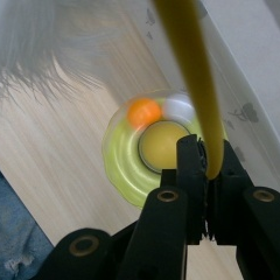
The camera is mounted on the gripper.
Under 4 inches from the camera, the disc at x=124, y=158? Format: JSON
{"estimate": false}

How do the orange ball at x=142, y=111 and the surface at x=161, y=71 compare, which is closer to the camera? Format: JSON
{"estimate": "orange ball at x=142, y=111"}

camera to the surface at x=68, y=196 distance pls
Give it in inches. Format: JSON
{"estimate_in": 15.0}

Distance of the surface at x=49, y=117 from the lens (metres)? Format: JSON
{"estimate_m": 0.381}

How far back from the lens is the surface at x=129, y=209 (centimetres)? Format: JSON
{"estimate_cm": 38.3}

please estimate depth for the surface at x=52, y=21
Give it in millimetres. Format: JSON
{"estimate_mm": 383}

